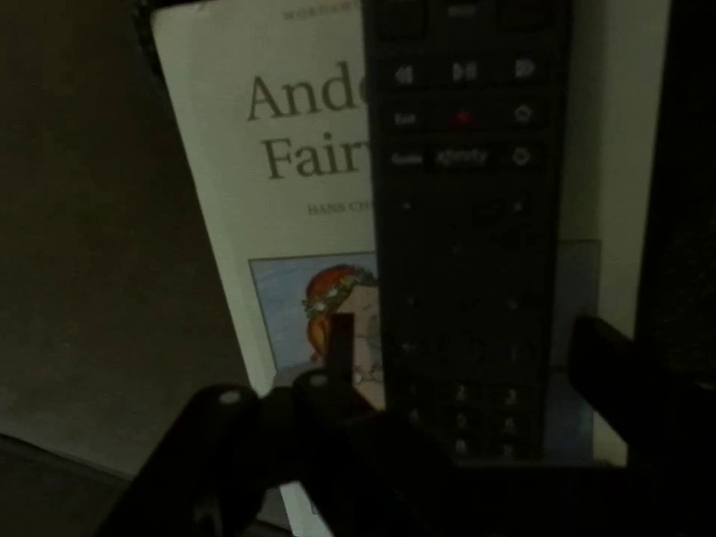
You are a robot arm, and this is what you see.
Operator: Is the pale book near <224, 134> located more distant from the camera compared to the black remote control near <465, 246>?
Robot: Yes
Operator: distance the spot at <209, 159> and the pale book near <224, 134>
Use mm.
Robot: 10 mm
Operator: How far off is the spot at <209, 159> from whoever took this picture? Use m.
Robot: 0.161 m
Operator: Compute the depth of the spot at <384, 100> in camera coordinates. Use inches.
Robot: 4.6 in
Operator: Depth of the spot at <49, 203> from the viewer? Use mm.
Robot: 208 mm
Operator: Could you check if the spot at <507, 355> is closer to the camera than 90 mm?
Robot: No
